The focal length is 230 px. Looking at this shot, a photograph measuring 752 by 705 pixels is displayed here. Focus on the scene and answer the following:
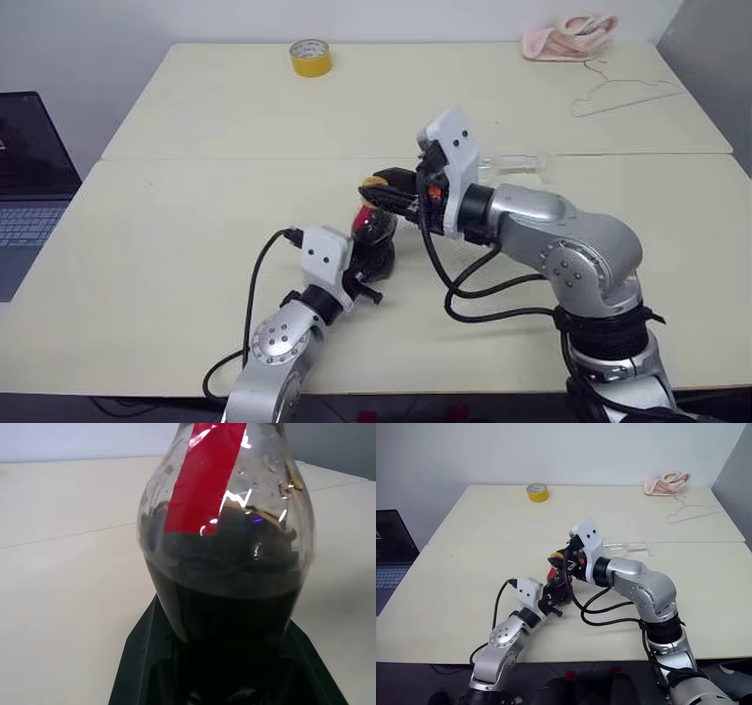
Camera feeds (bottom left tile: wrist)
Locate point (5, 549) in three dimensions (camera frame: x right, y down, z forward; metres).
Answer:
(-0.183, -0.017, 0.228)

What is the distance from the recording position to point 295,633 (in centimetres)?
7.4

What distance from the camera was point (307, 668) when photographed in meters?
0.06

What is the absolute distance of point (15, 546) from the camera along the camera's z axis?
0.23 metres

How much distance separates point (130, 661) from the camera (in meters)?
0.06

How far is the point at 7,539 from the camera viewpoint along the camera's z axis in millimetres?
242

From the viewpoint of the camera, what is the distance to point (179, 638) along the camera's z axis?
0.07 m

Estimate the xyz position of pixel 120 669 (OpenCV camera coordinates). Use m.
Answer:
(-0.018, 0.027, 0.059)

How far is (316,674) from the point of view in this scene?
61mm

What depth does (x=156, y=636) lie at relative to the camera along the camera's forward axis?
0.210 feet

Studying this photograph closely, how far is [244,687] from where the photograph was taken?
6.5cm
